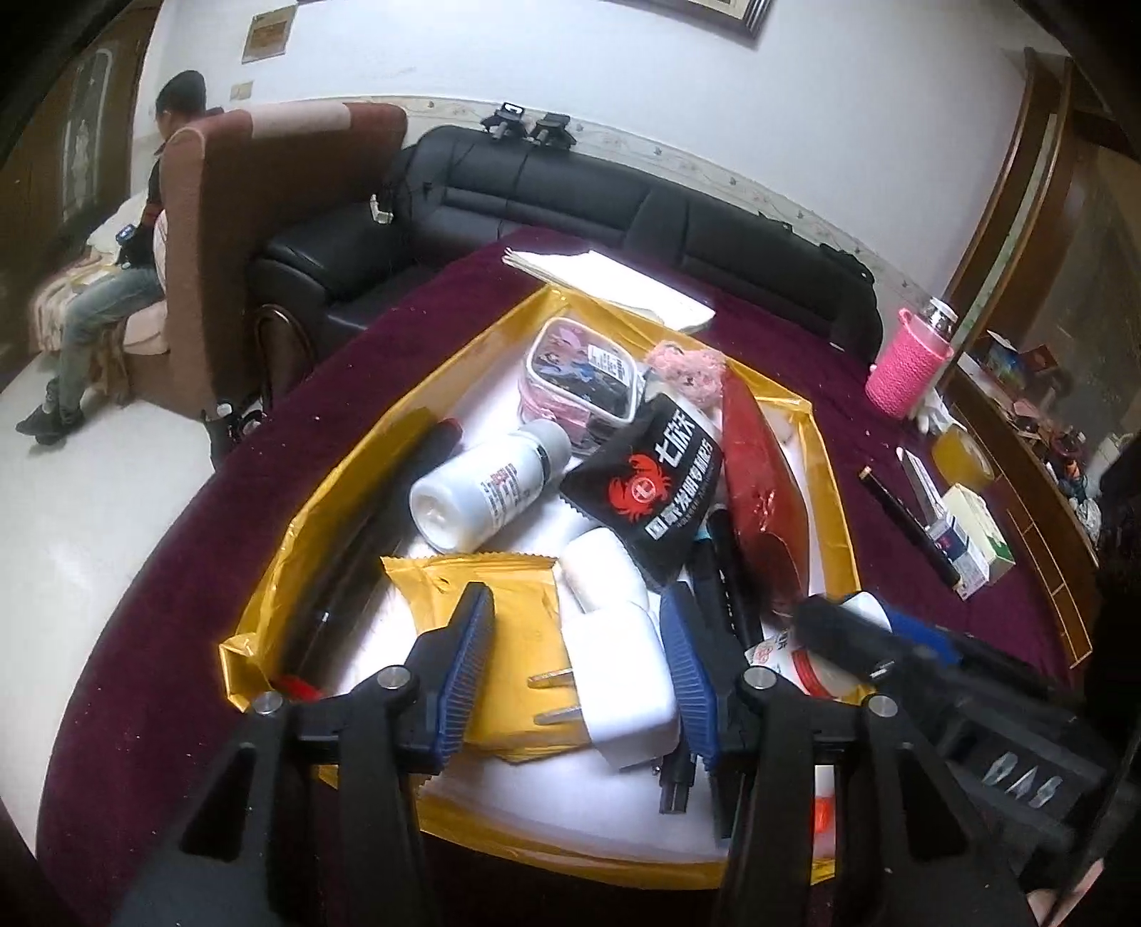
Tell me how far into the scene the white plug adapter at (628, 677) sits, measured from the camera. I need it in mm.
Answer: 106 mm
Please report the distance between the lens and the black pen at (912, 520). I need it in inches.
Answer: 11 in
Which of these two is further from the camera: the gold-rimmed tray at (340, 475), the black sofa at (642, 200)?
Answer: The black sofa
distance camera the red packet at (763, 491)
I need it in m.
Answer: 0.18 m
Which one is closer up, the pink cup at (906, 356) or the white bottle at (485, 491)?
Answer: The white bottle
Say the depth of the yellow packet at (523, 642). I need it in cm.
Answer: 13 cm
